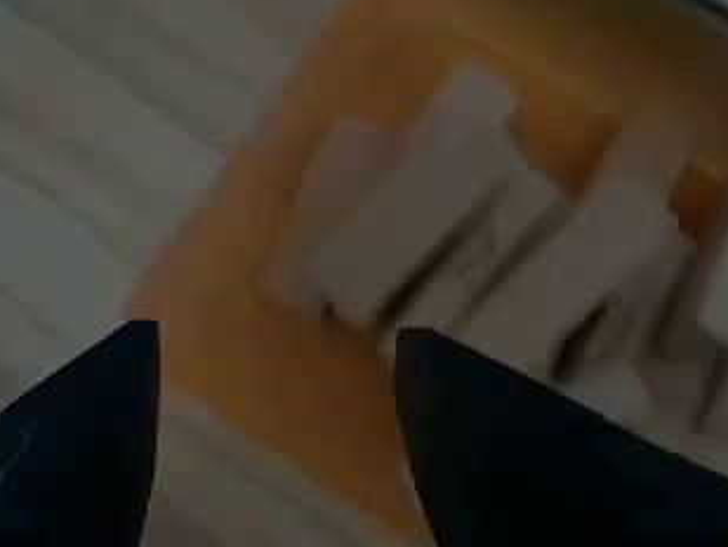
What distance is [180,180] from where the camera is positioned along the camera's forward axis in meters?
0.292

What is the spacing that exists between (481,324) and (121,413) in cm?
18.6

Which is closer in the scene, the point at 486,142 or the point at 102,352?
the point at 102,352

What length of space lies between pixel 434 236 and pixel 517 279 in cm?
3.1

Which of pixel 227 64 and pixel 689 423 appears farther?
pixel 227 64

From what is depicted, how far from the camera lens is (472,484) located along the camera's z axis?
0.288ft

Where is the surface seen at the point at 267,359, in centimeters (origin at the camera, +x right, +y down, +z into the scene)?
(-3.6, 3.2, 28.4)

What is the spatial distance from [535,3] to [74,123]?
0.592 ft

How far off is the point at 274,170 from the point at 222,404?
0.091m

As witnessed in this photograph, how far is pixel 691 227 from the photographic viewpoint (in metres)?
0.306

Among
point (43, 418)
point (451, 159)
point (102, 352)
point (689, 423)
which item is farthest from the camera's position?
point (689, 423)

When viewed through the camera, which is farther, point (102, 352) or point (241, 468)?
point (241, 468)

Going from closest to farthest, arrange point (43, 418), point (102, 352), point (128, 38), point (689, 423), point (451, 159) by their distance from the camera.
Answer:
1. point (43, 418)
2. point (102, 352)
3. point (451, 159)
4. point (689, 423)
5. point (128, 38)

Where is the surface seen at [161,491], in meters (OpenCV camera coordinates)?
(-0.073, 0.079, 0.274)

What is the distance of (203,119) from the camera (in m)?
0.297

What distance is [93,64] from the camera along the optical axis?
295 millimetres

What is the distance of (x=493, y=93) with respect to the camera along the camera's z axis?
267 mm

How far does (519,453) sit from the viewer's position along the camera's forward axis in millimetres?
77

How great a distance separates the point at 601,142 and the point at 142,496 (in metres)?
0.258

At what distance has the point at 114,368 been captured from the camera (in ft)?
0.282

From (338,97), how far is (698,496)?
9.94 inches

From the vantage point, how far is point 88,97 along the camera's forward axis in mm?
293

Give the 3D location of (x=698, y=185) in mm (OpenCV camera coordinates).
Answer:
(121, -33, 308)
